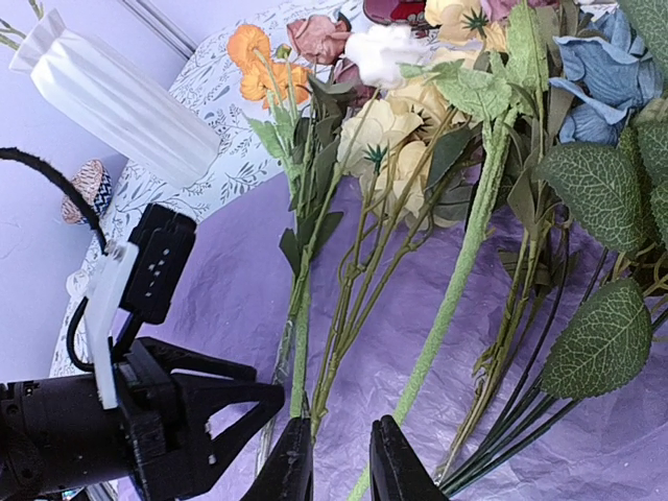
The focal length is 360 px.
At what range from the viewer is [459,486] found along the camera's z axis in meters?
0.13

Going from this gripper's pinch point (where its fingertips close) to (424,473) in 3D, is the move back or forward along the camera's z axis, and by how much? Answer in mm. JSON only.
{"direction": "back", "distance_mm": 31}

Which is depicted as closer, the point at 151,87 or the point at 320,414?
the point at 320,414

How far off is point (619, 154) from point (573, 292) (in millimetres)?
83

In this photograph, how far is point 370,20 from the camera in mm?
335

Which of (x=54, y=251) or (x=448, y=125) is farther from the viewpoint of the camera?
(x=54, y=251)

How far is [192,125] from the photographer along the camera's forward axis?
340 millimetres

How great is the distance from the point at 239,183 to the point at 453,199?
21.3 cm

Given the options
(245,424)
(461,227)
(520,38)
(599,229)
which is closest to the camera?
(599,229)

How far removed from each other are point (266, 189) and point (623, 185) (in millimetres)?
254

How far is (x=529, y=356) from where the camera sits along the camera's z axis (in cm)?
14.9

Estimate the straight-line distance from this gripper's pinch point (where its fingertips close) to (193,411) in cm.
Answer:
8.1

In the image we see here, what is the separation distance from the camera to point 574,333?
96 mm

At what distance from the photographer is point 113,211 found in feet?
1.59

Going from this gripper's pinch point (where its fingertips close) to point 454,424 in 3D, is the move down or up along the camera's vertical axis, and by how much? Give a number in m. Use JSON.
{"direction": "down", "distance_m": 0.036}

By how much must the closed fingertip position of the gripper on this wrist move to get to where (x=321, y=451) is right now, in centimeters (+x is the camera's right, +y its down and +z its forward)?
(-0.9, 6.8, 9.3)

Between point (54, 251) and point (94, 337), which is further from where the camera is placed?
point (54, 251)

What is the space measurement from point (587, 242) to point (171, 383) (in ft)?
0.71

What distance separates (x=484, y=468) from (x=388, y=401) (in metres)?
0.07

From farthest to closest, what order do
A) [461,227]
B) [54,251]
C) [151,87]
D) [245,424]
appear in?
[54,251] → [151,87] → [461,227] → [245,424]

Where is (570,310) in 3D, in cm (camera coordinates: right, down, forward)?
(11.5, 3.0, 14.6)

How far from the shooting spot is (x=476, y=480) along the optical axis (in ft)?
0.45

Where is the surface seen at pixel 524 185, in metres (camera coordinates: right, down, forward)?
(0.082, -0.027, 0.138)

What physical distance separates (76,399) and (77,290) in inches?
14.30

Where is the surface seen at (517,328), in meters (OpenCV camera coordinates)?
(0.090, 0.039, 0.157)

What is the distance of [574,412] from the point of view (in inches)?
5.13

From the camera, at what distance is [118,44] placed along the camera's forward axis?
516mm
